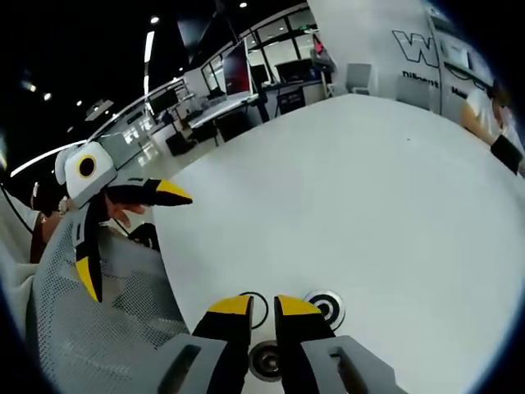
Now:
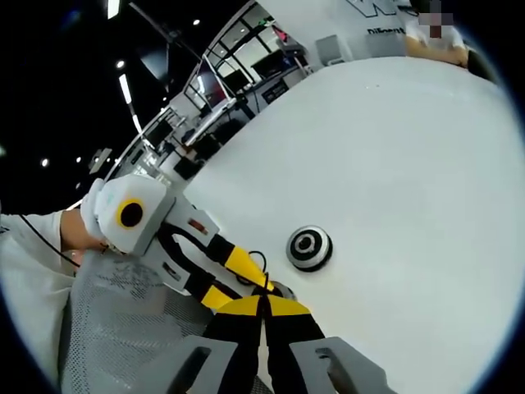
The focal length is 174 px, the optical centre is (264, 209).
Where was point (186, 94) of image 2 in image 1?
[203, 71]
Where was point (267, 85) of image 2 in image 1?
[285, 90]
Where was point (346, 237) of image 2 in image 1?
[357, 306]
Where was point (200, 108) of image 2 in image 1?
[211, 90]
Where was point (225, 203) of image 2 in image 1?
[223, 215]
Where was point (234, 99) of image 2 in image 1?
[256, 95]
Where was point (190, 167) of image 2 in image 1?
[182, 144]
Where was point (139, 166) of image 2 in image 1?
[133, 127]
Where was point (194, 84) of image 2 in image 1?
[214, 64]
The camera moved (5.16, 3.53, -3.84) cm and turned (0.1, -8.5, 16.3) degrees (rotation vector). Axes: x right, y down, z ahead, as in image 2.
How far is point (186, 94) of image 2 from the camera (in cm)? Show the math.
In image 1: (203, 71)
Lens distortion: too large to triangulate
Estimated depth ~ 384.4 cm
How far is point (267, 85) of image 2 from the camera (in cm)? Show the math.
In image 1: (285, 90)
Lens distortion: too large to triangulate
Estimated depth ~ 167.0 cm
